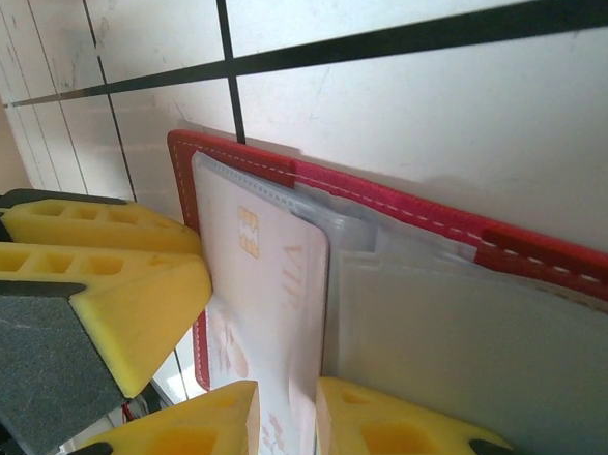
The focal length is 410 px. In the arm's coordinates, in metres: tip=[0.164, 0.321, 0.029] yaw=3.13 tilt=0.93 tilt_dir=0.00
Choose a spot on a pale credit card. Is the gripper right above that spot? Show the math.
Pale credit card: pixel (265, 255)
Spot straight below the gripper: (310, 386)
Gap right in the image ≈ -0.017 m
Gap up in the image ≈ 0.028 m
Image right, in the arm's axes = (cos(yaw), sin(yaw)) = (cos(3.13), sin(3.13)) = (-1.000, 0.012)
Image up, in the arm's axes = (-sin(yaw), cos(yaw)) = (-0.012, -1.000)
Move = gap right × image right + gap up × image up = -0.017 × (-1.000, 0.012) + 0.028 × (-0.012, -1.000) = (0.017, -0.028) m
Goal = tip + move = (0.164, 0.321) + (0.017, -0.028) = (0.181, 0.293) m
Distance to move = √(0.017² + (-0.028)²) = 0.033 m
Lined up (within 0.02 m)? 0.033 ≥ 0.02, so no
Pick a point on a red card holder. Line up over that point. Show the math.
Red card holder: pixel (510, 249)
Spot straight below the gripper: (310, 386)
Gap right in the image ≈ 0.032 m
Gap up in the image ≈ 0.046 m
Image right, in the arm's axes = (cos(yaw), sin(yaw)) = (cos(3.13), sin(3.13)) = (-1.000, 0.012)
Image up, in the arm's axes = (-sin(yaw), cos(yaw)) = (-0.012, -1.000)
Move = gap right × image right + gap up × image up = 0.032 × (-1.000, 0.012) + 0.046 × (-0.012, -1.000) = (-0.033, -0.046) m
Goal = tip + move = (0.164, 0.321) + (-0.033, -0.046) = (0.131, 0.275) m
Distance to move = √((-0.033)² + (-0.046)²) = 0.057 m
Lined up already (within 0.02 m)? 0.057 ≥ 0.02, so no
